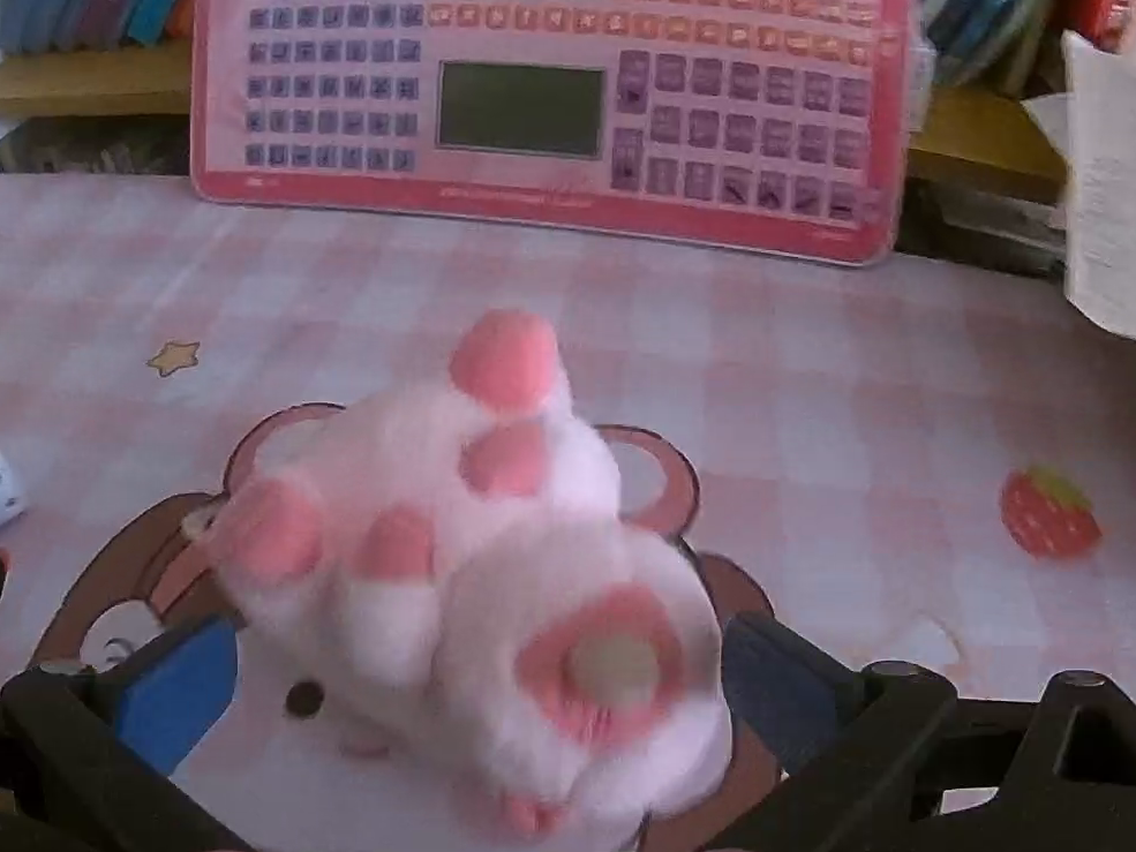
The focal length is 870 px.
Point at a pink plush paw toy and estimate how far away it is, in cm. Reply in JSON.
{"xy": [493, 585], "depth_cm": 15.1}
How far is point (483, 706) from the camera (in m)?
0.14
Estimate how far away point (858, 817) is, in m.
0.06
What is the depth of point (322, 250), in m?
0.35
